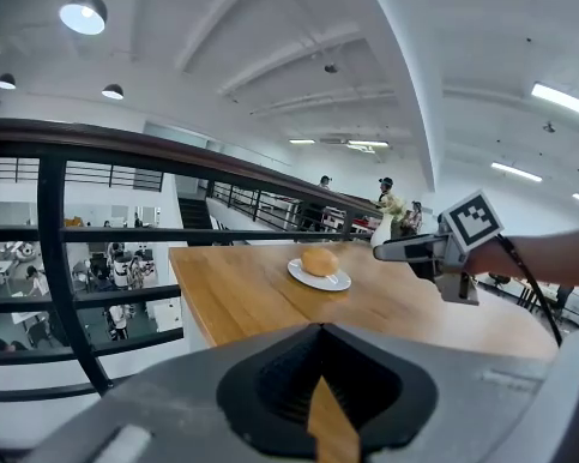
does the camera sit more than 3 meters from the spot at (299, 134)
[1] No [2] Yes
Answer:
2
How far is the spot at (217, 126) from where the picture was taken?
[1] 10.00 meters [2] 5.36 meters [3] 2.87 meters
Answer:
2
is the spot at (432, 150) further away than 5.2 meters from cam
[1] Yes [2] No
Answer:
2
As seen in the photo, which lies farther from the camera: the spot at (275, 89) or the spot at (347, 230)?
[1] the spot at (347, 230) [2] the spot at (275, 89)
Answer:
2
